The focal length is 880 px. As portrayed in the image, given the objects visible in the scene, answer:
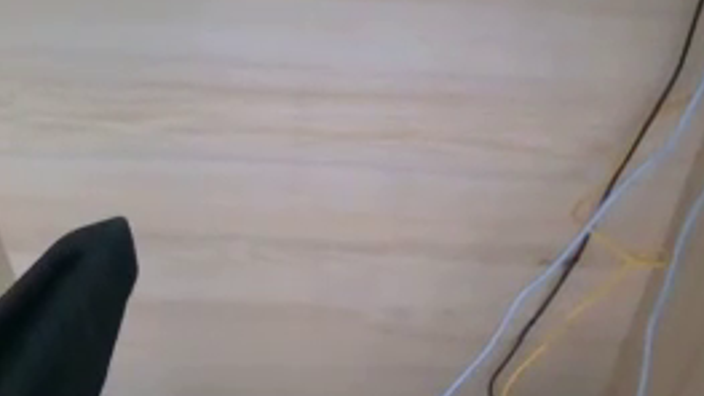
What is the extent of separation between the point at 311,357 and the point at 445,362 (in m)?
0.169

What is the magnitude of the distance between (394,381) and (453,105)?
0.431 m

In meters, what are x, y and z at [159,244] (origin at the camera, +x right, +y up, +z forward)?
(-0.210, -0.057, 0.986)

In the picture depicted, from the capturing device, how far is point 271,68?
0.831m

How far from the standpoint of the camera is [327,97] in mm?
852

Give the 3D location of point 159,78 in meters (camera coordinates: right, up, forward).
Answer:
(-0.175, 0.105, 0.842)

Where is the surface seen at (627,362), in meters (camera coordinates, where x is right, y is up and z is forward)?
(0.338, -0.205, 1.046)

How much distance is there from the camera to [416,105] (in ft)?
2.809

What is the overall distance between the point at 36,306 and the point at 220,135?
0.781 metres

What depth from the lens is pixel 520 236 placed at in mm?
963

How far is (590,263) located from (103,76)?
1.786 feet

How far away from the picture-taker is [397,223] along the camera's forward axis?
95.5cm

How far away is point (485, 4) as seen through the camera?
30.86 inches

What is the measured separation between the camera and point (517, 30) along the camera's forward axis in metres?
0.800

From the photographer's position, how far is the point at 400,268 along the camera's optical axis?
3.273ft

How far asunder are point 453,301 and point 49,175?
1.510 ft

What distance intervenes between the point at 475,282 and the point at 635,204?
20.4 cm

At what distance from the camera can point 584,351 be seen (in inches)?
42.52
